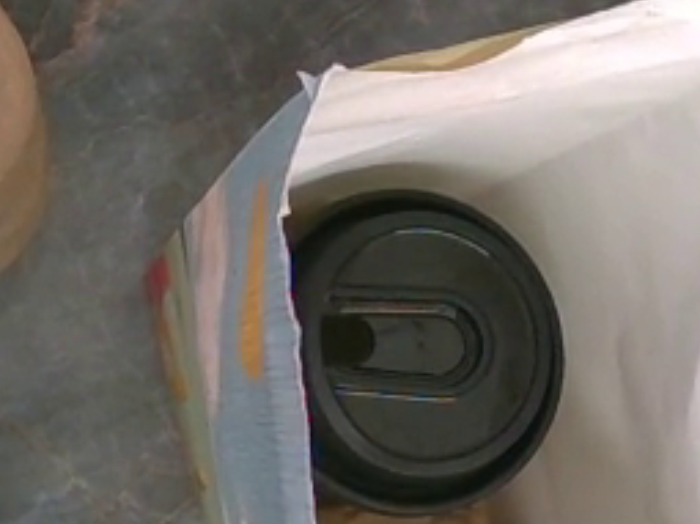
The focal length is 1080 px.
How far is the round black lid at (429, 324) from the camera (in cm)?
28.9
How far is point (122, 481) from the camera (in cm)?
38.1
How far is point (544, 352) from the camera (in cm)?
29.3
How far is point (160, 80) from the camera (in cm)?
38.8
